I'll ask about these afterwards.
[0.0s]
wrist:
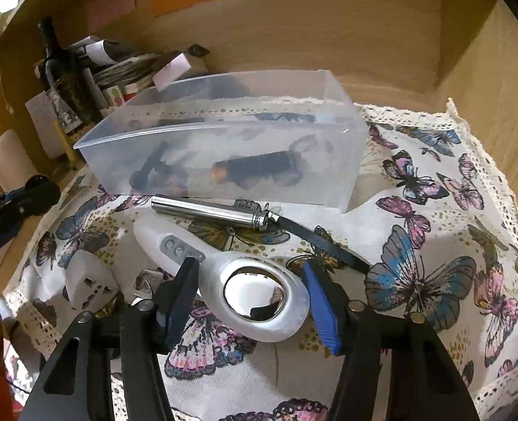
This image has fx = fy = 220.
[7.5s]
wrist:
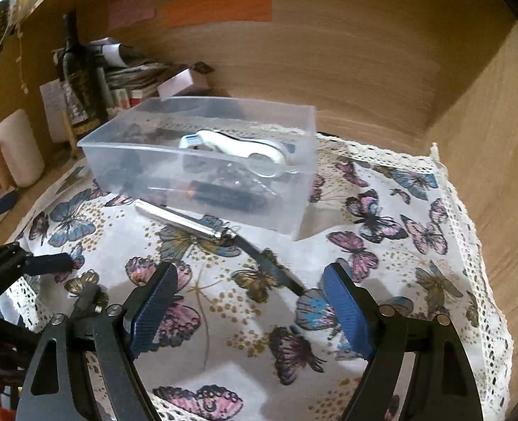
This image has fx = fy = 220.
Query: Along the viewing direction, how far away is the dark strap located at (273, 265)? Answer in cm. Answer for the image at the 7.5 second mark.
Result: 17.5 cm from the camera.
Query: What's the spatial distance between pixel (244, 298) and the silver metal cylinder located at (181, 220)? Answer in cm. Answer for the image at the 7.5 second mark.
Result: They're about 9.4 cm apart.
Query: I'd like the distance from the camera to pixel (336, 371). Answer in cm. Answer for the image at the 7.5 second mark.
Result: 11.2 cm.
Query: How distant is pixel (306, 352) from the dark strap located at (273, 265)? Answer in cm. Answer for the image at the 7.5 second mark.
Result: roughly 7.6 cm
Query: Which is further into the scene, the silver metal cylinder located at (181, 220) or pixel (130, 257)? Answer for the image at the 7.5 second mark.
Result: That would be the silver metal cylinder located at (181, 220).
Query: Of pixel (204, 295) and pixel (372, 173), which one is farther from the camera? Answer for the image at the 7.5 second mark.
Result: It would be pixel (372, 173).
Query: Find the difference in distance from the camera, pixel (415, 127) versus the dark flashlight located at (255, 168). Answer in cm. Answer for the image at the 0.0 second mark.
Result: It's 9.3 cm deeper.
